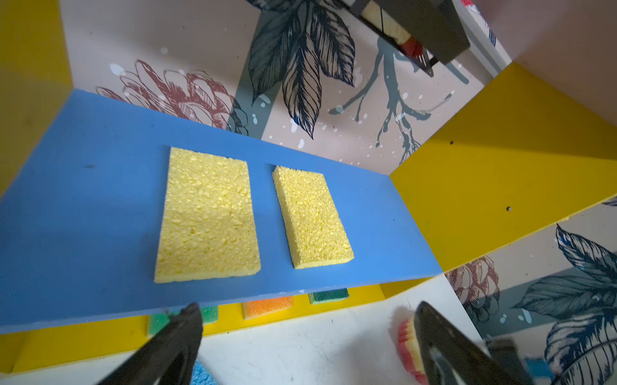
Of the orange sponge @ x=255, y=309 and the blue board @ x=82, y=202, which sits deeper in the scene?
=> the orange sponge
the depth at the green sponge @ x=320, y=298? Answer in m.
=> 0.346m
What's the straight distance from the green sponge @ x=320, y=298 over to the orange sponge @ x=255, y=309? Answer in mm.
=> 108mm
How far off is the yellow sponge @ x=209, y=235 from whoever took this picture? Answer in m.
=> 0.180m
